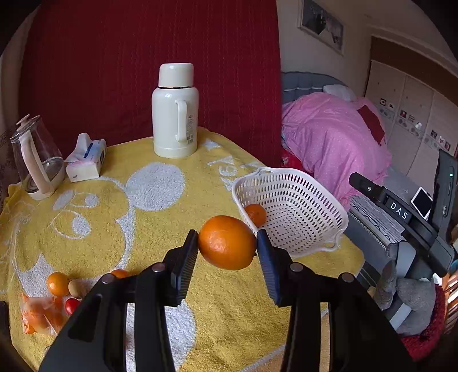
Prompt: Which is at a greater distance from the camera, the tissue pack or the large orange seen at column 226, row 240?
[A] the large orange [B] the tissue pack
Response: B

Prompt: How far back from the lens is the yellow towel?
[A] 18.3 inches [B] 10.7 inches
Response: B

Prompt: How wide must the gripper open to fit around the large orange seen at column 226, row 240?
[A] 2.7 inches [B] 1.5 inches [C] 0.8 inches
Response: B

